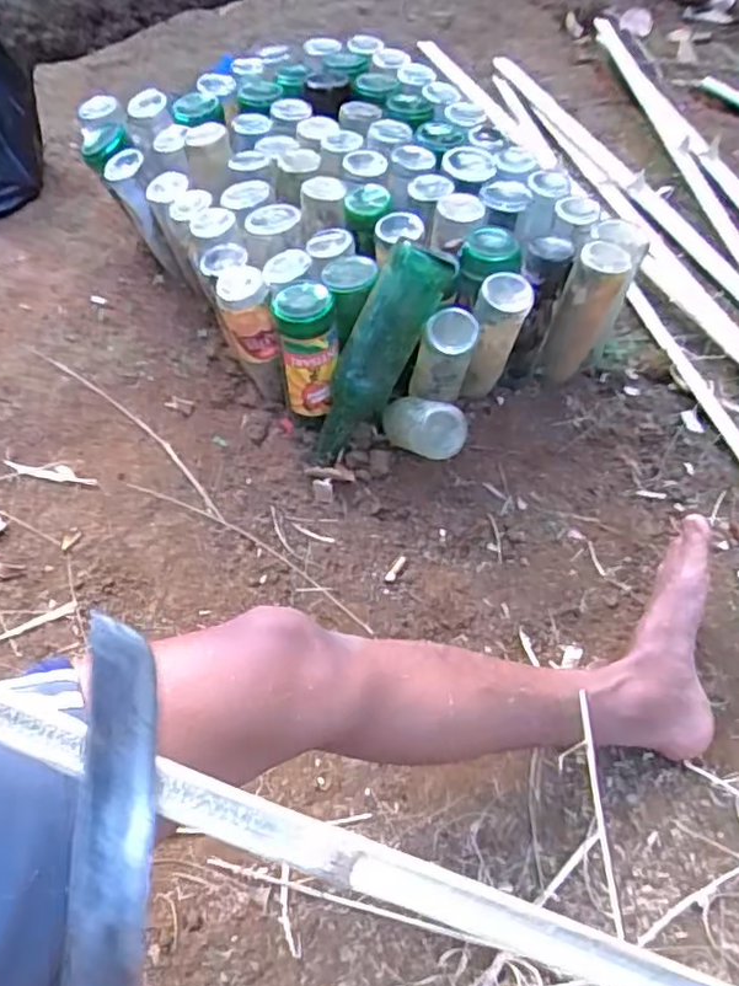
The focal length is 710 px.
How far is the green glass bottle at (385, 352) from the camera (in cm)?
82.4
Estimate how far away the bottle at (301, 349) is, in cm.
83.2
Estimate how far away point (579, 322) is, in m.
0.847
